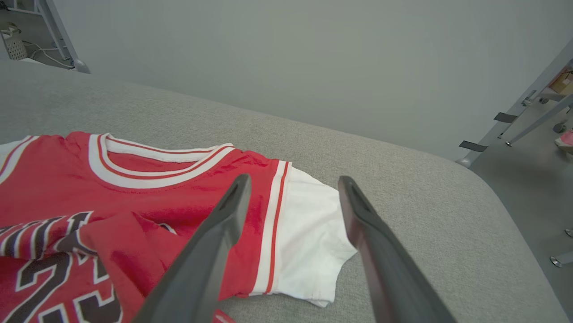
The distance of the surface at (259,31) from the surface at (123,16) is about 36 cm.
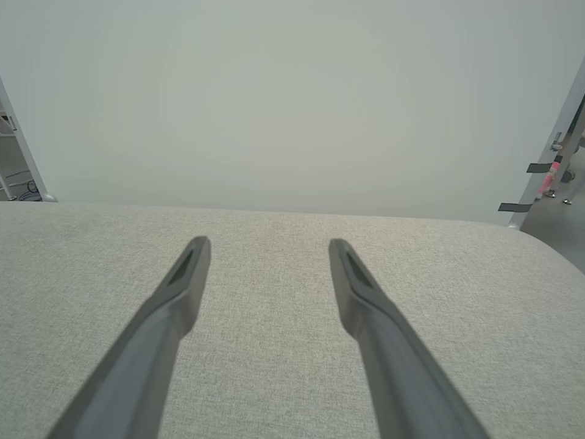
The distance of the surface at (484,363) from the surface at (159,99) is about 68 cm.
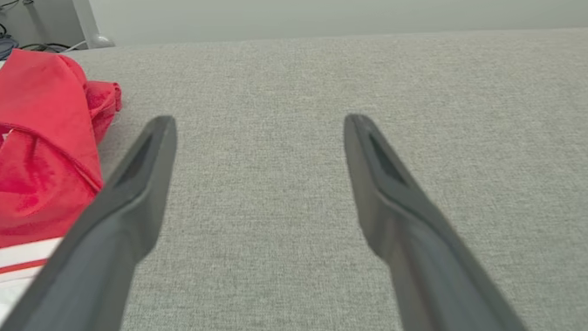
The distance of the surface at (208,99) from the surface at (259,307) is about 19 cm.
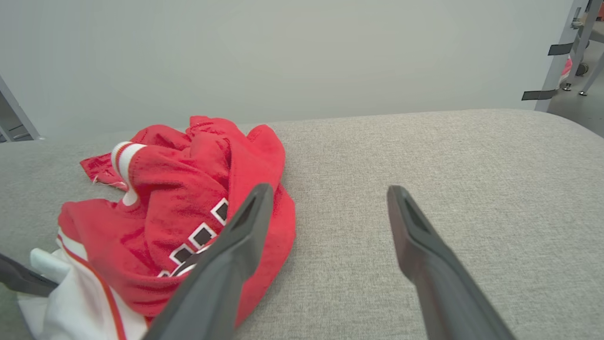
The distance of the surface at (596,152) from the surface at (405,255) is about 35 cm.
